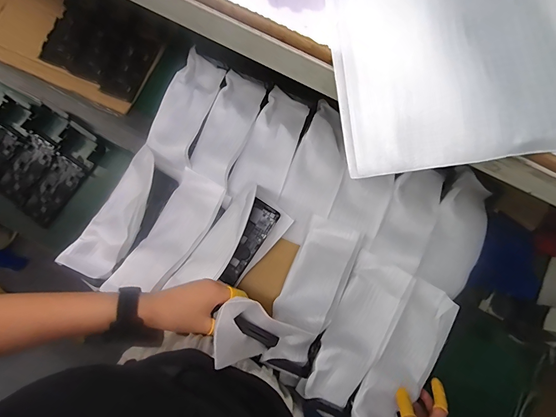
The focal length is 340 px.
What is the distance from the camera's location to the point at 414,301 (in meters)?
0.55

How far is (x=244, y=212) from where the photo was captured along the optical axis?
20.46 inches

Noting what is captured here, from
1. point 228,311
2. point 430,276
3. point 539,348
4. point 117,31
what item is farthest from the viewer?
point 117,31

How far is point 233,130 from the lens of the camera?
60.7cm

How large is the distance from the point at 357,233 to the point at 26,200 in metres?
0.70

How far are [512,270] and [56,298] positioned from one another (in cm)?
78.8

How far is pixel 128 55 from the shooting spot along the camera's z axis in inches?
30.41

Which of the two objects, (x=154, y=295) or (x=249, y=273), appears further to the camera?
(x=249, y=273)

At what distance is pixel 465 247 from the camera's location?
55.7 centimetres

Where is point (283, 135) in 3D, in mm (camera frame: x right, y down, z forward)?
(9, -129, 602)

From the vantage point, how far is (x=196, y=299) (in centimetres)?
43.5

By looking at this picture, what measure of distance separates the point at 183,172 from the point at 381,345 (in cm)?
44.1

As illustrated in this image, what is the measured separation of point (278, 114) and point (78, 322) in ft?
1.43

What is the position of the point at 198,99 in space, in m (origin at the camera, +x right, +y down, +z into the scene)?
(-0.146, -0.199, 0.624)

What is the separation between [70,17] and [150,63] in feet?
0.75

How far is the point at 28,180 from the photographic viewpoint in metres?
0.74

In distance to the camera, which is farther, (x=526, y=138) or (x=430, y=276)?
(x=430, y=276)

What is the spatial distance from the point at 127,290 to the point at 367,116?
35.2 centimetres

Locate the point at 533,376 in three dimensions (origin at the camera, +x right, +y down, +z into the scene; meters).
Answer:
(0.499, 0.329, 0.665)

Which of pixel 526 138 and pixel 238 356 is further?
pixel 238 356

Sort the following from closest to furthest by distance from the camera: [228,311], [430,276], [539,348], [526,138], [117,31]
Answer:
[526,138] < [228,311] < [430,276] < [539,348] < [117,31]

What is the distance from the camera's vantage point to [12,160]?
752mm

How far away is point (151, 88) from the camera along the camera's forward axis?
2.567ft
